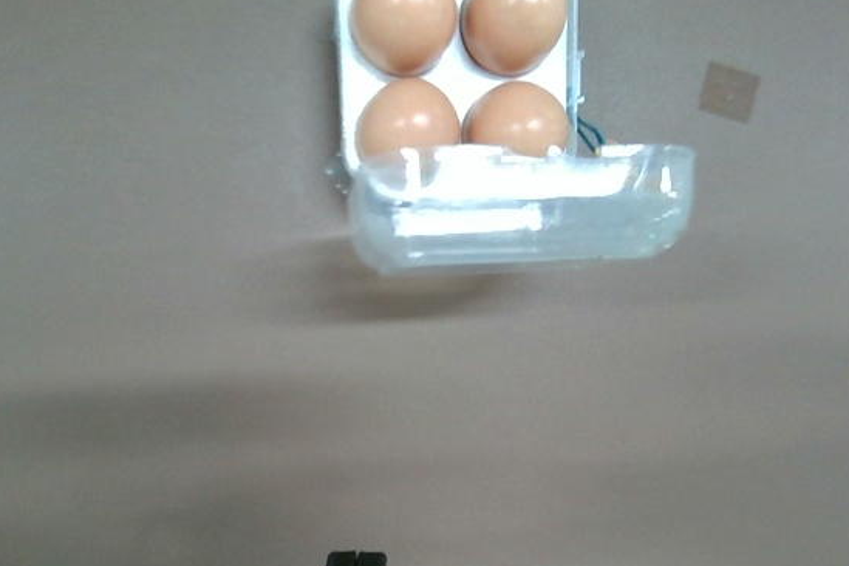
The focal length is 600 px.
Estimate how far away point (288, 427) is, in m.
0.299
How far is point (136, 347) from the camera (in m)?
0.283
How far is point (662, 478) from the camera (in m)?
0.331
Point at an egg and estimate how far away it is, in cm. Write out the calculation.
Location: (511, 20)
Edges: (461, 30), (563, 30)
Span in pixels = 563 - 461 = 102 px
Actual span ≈ 4.1 cm
Depth = focal length · actual span / span in pixels = 600 · 4.1 / 102 = 24.1 cm
